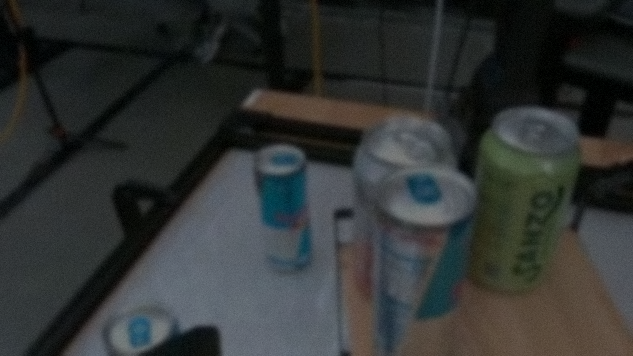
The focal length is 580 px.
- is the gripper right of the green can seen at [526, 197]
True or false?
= false
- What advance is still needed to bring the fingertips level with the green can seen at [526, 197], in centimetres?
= 25.8
